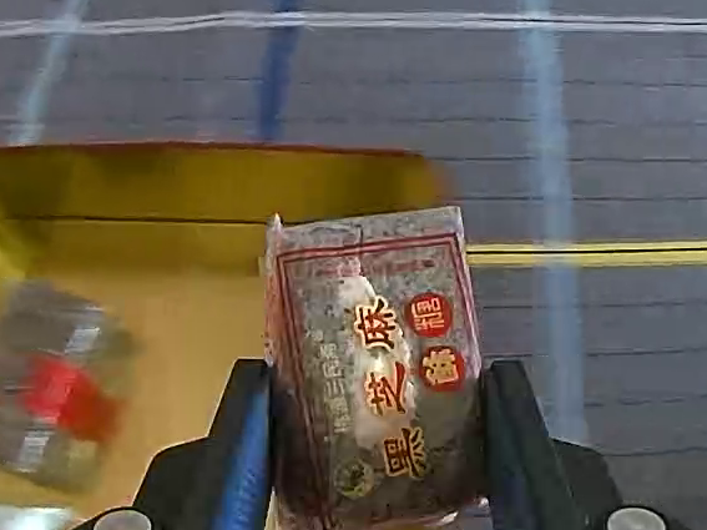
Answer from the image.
How wide should I open the fingers to get around the snack packet seen at <370, 382> (cm)?
3.0
I need the length of the snack packet seen at <370, 382>. (Unit: cm)
4.8
From this vantage point, how far off is the snack packet seen at <370, 382> (cm)?
10.9
